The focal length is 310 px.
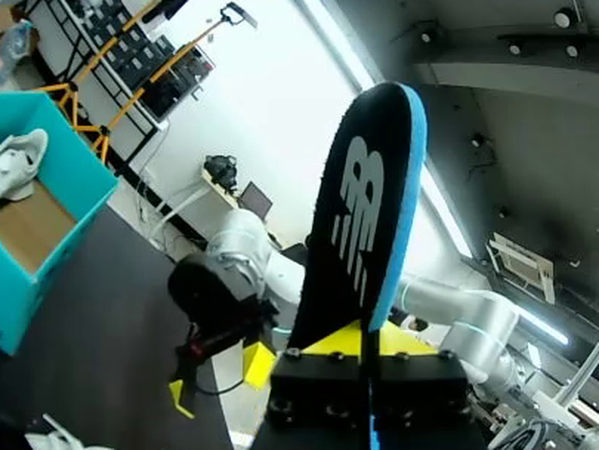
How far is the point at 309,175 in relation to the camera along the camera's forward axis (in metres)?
3.605

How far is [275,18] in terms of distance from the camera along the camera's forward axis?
2793mm

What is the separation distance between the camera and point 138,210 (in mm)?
2790

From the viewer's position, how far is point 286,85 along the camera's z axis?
3.120m

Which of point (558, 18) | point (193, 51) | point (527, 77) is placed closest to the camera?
point (558, 18)

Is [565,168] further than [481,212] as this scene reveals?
No

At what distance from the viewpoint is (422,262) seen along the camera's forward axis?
181.19 inches

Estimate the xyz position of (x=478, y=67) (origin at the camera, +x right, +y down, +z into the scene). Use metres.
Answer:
(1.579, -1.468, 2.253)

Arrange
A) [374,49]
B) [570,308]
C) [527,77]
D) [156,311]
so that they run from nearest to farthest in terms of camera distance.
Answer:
[156,311] < [527,77] < [374,49] < [570,308]

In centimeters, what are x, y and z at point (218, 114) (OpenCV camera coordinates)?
(-89.2, -112.2, 306.1)

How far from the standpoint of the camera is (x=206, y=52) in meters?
2.741

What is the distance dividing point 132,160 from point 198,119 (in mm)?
863

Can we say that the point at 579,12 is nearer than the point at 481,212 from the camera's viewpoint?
Yes

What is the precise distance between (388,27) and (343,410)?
3.763 meters

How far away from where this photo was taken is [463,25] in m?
2.430

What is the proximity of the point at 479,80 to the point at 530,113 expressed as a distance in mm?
815

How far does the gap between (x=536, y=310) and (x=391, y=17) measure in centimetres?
526.6

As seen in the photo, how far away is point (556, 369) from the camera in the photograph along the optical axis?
3.950 m

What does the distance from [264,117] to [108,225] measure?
2734mm

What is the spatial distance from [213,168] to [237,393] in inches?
79.12

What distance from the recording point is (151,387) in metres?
0.448

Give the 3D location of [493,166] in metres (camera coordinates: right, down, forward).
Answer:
(2.819, -0.863, 3.895)

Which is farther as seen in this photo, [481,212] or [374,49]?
[481,212]
